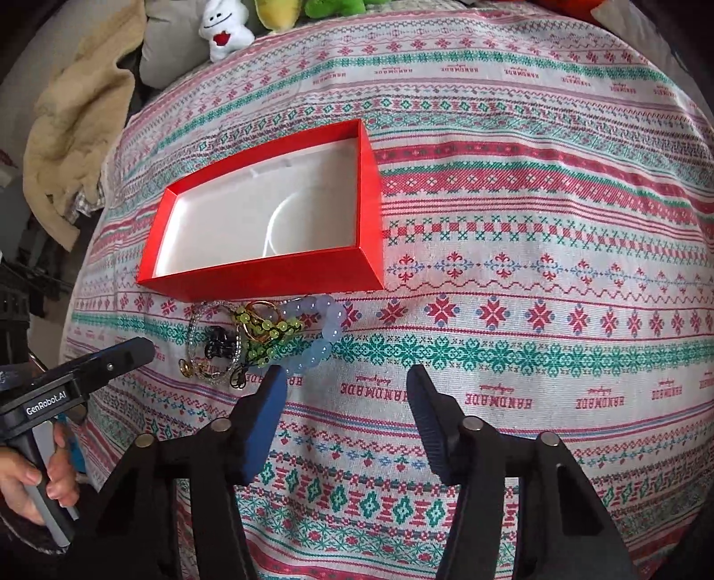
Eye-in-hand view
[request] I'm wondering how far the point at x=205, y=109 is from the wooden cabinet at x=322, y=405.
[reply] Not in this picture.
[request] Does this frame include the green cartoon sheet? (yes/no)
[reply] No.
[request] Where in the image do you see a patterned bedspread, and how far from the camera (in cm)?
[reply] x=536, y=267, 14.1 cm
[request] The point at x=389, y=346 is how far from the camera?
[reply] 15.7 cm.
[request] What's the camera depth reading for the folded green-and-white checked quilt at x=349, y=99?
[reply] Not visible.
